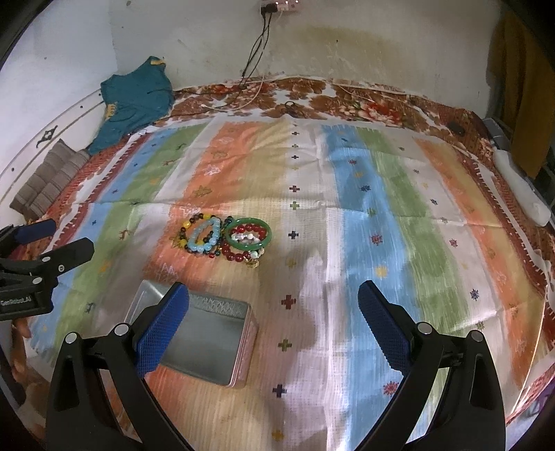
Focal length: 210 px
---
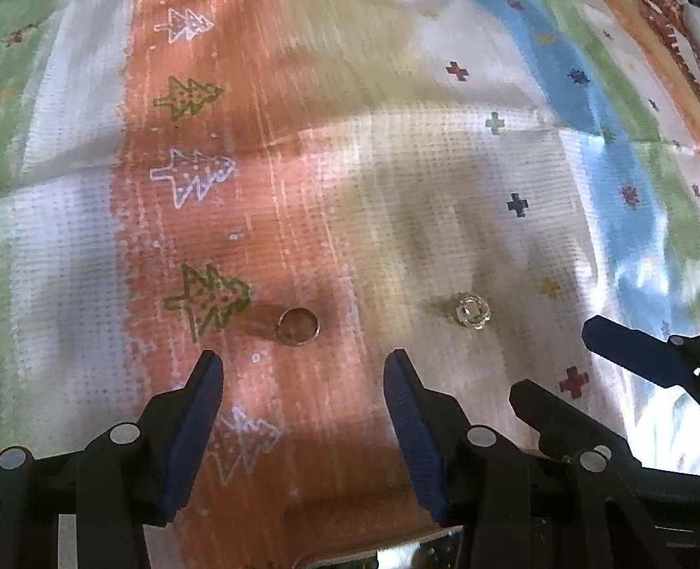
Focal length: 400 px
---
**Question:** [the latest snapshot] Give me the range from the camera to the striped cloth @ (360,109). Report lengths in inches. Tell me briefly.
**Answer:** Estimated at 8.3 inches.

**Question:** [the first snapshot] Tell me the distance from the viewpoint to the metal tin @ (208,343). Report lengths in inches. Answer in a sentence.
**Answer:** I'd say 8.9 inches.

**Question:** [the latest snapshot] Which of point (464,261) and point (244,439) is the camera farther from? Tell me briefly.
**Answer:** point (464,261)

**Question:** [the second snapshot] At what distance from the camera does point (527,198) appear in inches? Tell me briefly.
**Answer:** Maybe 9.3 inches.

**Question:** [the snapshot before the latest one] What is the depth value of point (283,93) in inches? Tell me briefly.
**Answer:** Roughly 29.7 inches from the viewpoint.

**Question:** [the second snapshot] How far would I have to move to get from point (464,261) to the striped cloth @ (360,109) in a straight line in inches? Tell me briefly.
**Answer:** approx 4.1 inches

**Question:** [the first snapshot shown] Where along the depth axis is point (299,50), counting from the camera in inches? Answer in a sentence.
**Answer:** Point (299,50) sits about 27.5 inches away.

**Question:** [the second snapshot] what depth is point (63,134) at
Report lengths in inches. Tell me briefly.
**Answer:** Estimated at 6.9 inches.

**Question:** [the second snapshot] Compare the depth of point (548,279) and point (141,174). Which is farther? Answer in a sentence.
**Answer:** The farther one is point (548,279).

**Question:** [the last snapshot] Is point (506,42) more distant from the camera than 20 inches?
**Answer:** No.

